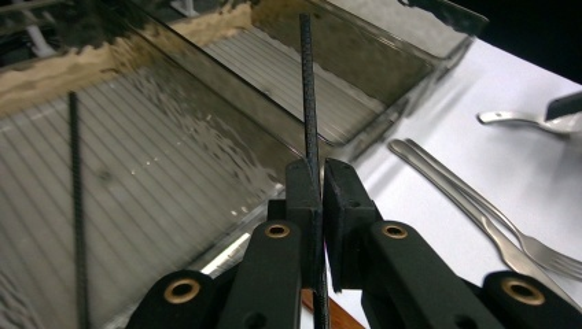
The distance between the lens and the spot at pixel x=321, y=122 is 30.8 cm.
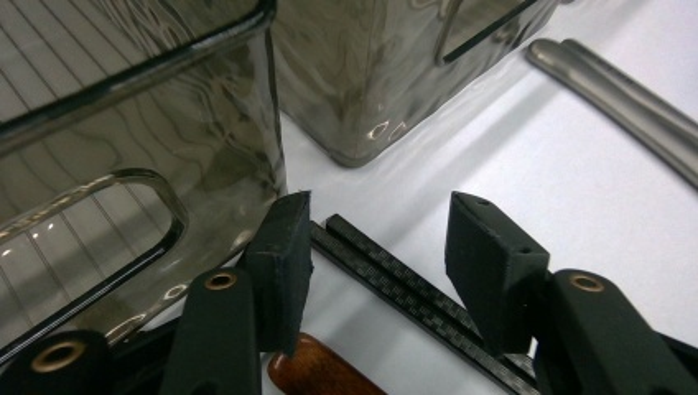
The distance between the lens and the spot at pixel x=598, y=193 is 14.2 cm.
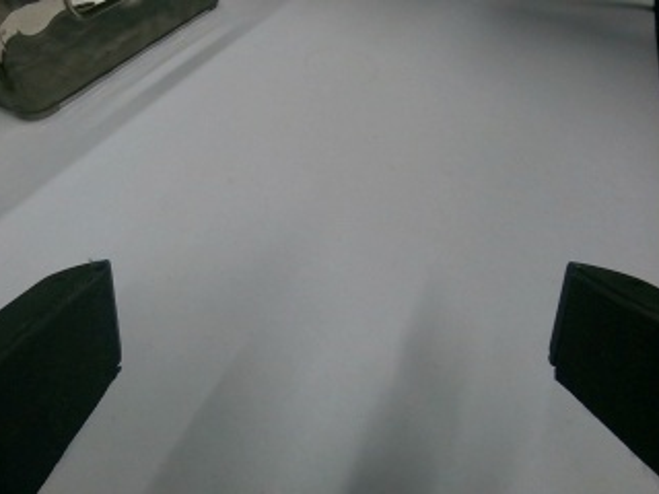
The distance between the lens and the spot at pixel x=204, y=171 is 18.0 cm.
